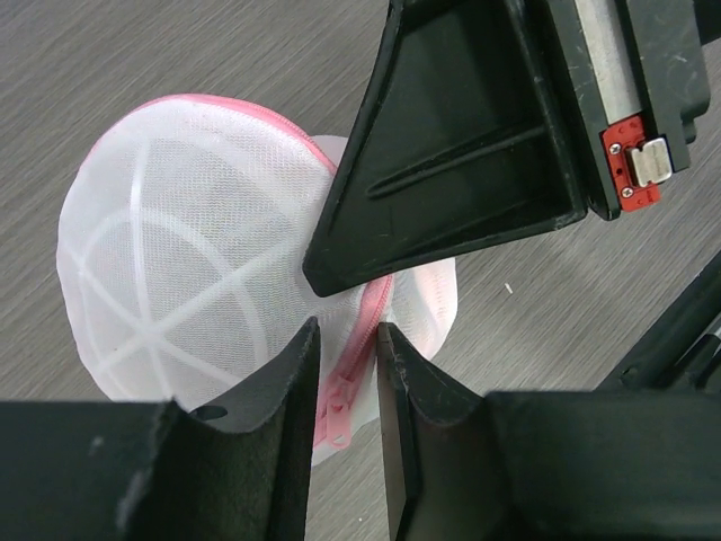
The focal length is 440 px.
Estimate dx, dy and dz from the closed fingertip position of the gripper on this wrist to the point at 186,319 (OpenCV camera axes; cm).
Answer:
(-5.8, -0.2, 0.5)

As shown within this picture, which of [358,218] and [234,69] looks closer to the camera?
[358,218]

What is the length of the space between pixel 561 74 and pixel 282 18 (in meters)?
0.314

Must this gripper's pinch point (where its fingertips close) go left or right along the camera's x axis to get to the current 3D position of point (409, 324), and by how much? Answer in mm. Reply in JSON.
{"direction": "right", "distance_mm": 21}

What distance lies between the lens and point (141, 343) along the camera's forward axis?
6.38 inches

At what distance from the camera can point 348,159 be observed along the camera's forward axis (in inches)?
4.75

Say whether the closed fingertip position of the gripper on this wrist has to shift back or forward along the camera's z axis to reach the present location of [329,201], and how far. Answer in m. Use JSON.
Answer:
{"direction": "back", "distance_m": 0.022}

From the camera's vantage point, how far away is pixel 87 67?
32.7 centimetres

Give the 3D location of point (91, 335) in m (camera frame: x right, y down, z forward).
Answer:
(-0.104, 0.024, 0.169)

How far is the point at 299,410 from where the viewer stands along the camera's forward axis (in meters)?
0.096

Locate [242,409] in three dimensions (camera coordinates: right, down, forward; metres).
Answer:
(-0.020, 0.023, 0.073)

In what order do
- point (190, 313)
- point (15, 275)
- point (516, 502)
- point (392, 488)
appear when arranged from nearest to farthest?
point (516, 502) < point (392, 488) < point (190, 313) < point (15, 275)

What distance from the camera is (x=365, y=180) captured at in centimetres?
12.3

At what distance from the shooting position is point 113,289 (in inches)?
6.20

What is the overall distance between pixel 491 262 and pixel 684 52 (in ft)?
0.827

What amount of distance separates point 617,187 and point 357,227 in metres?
0.066

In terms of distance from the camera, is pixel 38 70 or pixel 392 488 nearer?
pixel 392 488

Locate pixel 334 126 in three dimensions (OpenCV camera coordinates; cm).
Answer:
(-2.1, -11.0, 33.3)

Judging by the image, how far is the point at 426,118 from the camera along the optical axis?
0.113 meters

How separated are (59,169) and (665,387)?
475mm

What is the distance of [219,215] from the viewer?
14.2cm

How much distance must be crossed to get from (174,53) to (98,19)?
6.3 centimetres

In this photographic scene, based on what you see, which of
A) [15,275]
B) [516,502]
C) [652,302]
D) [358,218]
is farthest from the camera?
[652,302]

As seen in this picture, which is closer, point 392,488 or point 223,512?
point 223,512

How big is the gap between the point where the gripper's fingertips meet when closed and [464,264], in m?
0.196

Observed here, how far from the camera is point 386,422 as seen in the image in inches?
4.45
